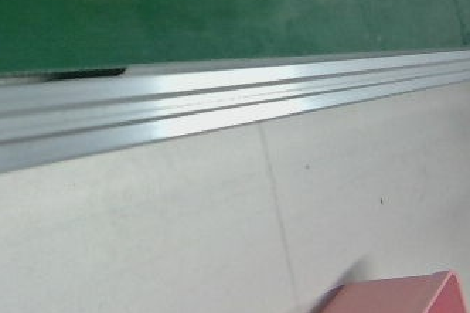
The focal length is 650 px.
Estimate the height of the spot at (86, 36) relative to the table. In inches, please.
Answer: 7.9
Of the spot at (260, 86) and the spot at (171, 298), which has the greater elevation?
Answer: spot at (260, 86)
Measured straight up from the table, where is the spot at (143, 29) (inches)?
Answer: 7.9
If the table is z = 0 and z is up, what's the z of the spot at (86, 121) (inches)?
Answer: 7.8
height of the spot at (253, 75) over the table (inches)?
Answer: 7.9
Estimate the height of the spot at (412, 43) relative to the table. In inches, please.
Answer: 7.8
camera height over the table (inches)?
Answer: 12.6
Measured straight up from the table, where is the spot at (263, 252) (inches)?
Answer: 0.0
